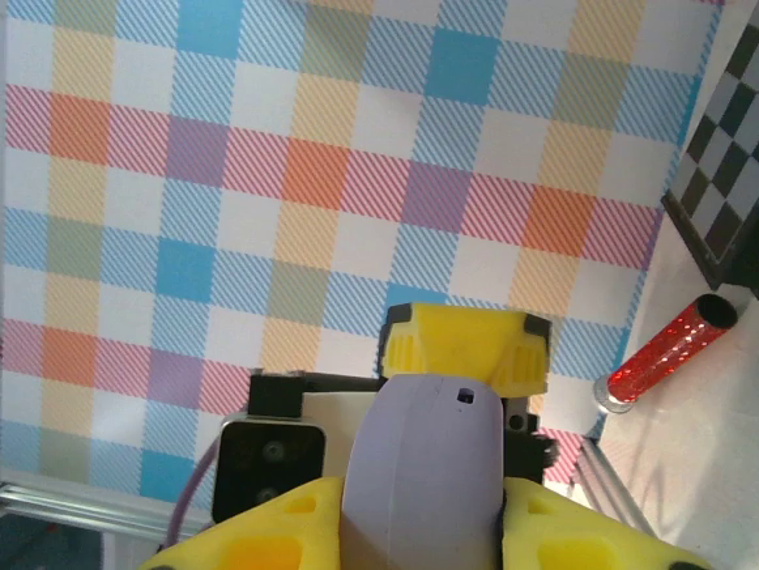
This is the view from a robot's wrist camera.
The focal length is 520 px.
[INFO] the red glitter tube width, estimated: 1.6 inches.
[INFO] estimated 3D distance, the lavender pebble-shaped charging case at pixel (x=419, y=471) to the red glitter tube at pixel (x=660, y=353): 20.0 inches.
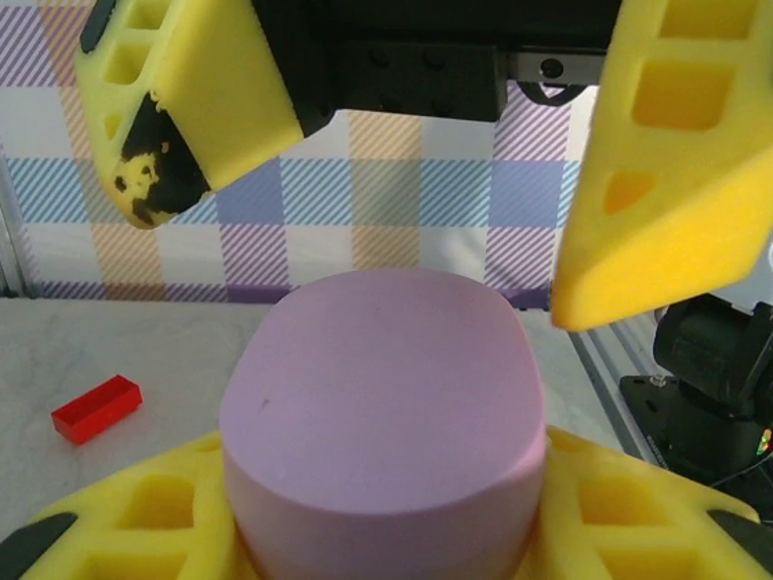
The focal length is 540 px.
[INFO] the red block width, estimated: 1.5 inches.
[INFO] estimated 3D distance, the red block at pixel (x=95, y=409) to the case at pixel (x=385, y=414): 19.5 inches.
